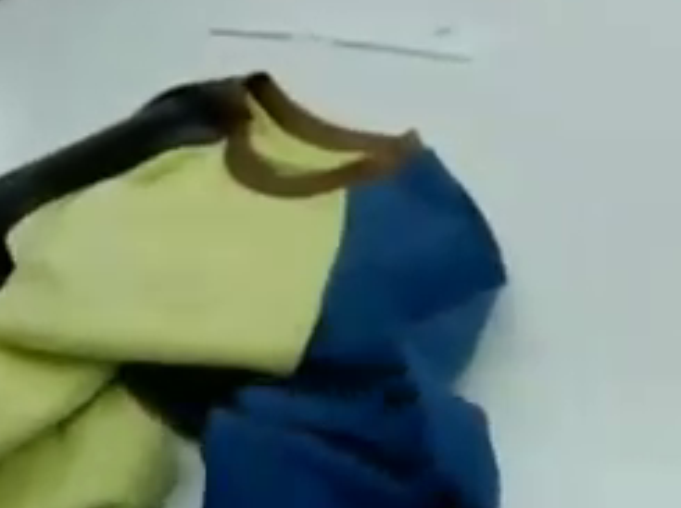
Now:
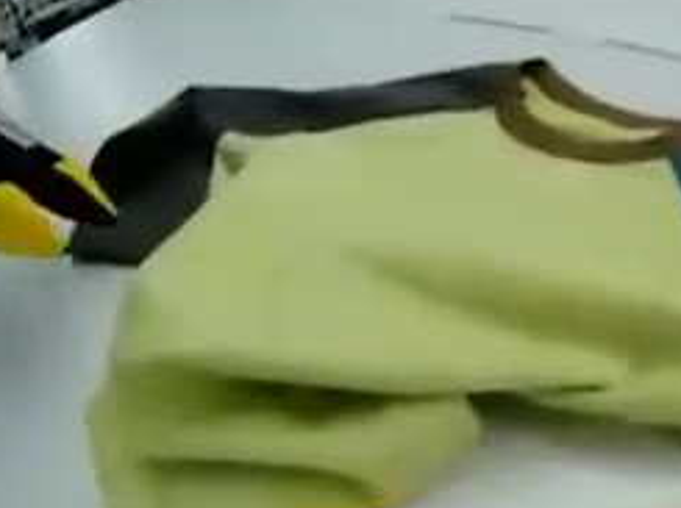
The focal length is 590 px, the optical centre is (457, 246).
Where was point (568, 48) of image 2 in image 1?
[308, 62]
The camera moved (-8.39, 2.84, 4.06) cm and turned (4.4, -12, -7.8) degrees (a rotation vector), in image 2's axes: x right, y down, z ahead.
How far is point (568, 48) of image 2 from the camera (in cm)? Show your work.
In image 1: (308, 62)
Lens distortion: too large to triangulate
Estimated depth: about 40.2 cm
